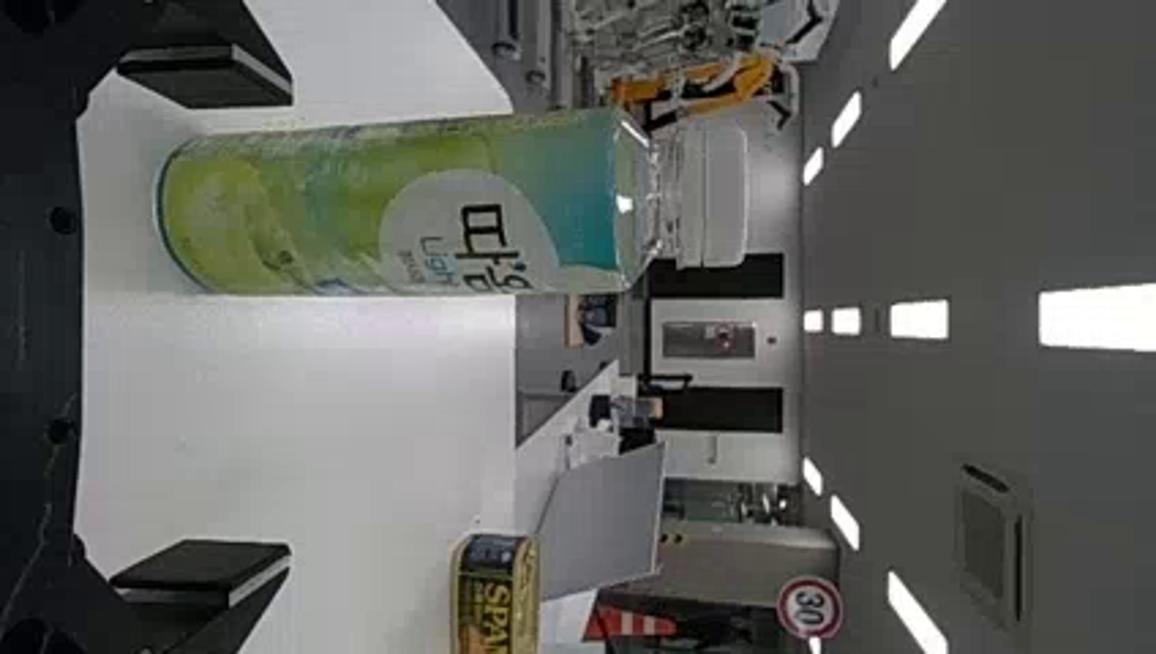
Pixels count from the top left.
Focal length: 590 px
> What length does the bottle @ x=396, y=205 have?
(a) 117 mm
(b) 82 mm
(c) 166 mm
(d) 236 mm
c
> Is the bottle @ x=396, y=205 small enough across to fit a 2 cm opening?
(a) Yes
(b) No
b
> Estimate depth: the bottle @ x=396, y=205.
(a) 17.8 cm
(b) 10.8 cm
a
